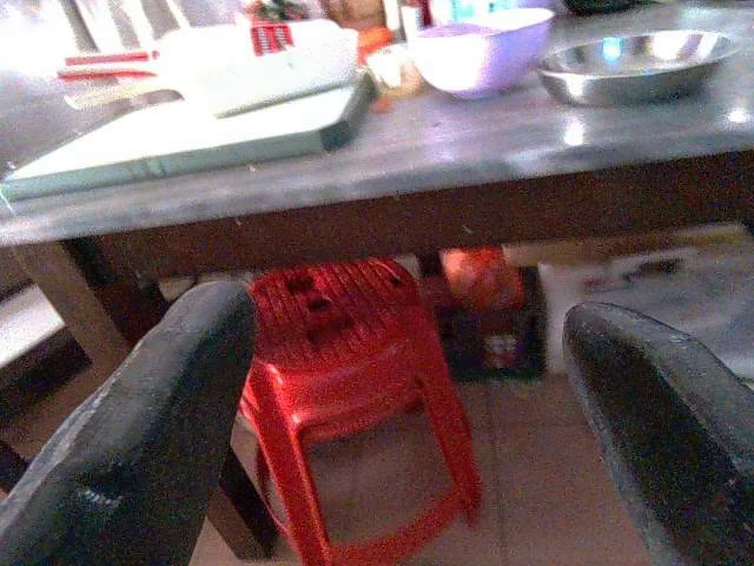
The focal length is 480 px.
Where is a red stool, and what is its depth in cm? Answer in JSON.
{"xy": [354, 341], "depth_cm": 63.0}
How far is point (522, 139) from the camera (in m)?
0.37
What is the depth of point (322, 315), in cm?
68.6
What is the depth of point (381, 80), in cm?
54.4
